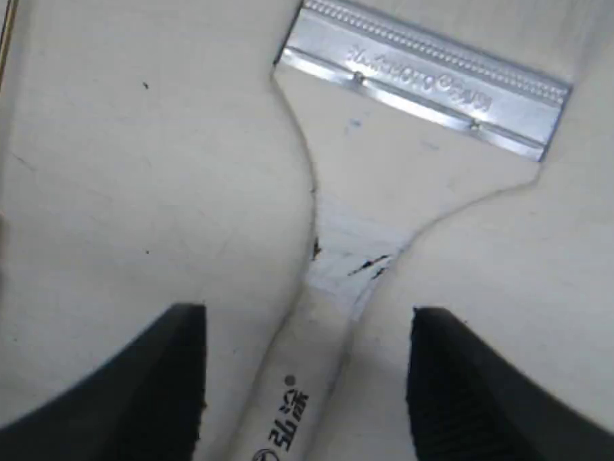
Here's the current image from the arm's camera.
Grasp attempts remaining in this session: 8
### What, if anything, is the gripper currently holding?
The gripper does not appear to be holding anything.

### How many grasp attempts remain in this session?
8 grasp attempts

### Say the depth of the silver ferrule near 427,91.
20.1cm.

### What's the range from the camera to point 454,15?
Point 454,15 sits about 20.2cm away.

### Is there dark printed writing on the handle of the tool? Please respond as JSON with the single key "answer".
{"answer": "yes"}

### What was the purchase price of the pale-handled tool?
Cannot tell from the photo.

